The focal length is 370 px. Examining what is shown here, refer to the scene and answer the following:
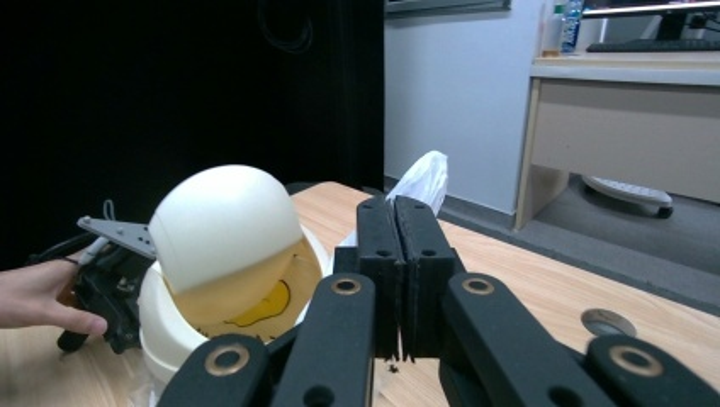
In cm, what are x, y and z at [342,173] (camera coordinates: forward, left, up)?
(172.3, 7.6, 14.3)

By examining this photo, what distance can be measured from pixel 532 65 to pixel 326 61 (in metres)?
0.799

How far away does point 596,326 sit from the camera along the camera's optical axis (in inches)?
15.40

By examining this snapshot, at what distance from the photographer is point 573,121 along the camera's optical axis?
1385 millimetres

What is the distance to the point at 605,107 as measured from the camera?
1.296 metres

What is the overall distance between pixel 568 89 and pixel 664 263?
78.2 centimetres

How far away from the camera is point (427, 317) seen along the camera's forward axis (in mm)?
82

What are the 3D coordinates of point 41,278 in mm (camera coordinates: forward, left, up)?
(338, 293, -69)

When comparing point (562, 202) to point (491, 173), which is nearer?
point (491, 173)

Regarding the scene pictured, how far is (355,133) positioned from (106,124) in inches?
37.91

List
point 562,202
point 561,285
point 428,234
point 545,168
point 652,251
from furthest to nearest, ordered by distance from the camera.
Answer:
point 562,202 > point 545,168 > point 652,251 > point 561,285 > point 428,234

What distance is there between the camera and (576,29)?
138.9 cm

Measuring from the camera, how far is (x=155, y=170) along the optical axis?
3.737 ft

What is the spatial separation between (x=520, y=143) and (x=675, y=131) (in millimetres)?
502

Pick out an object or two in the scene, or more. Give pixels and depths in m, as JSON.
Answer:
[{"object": "tilted lid", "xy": [226, 231], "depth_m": 0.218}]

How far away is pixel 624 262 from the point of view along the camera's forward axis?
1453mm

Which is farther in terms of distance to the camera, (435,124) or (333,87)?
(435,124)

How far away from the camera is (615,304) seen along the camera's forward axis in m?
0.419
